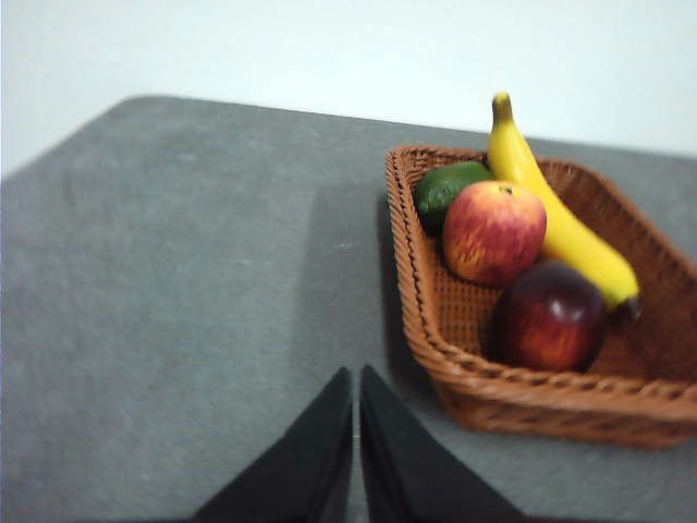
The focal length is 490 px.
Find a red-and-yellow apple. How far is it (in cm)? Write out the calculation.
Position in the image: (494, 228)
Endpoints: (481, 283), (506, 182)
Span in the image = sqrt((506 - 481)**2 + (283 - 182)**2) = 104 px
True span ~ 7.2 cm
Depth = focal length * true span / span in the image = 490 * 7.2 / 104 = 33.9 cm
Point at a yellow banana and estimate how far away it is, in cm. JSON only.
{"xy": [572, 242], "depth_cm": 35.8}
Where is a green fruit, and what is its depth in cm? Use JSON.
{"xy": [439, 187], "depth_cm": 38.7}
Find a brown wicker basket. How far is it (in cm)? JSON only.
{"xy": [635, 398], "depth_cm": 21.3}
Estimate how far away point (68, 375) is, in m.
0.260
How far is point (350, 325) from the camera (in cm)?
32.2
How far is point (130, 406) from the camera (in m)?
0.249
